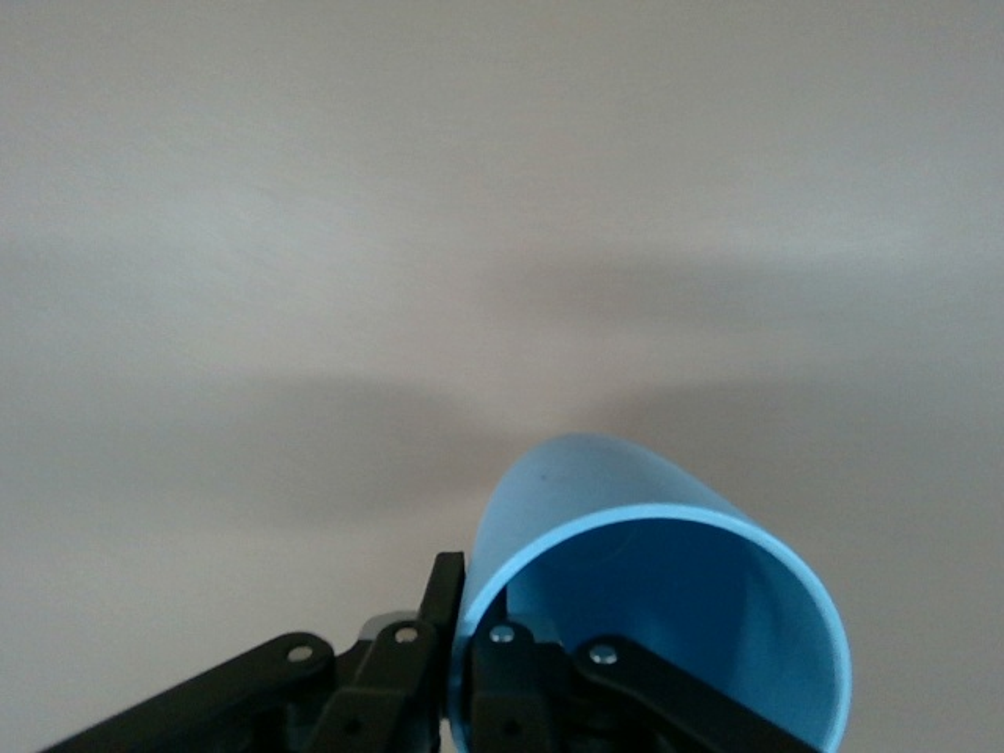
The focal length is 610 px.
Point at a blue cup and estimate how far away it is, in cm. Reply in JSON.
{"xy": [604, 542], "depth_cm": 24.1}
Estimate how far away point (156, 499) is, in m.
0.293
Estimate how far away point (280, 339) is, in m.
0.282
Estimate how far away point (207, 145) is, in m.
0.267
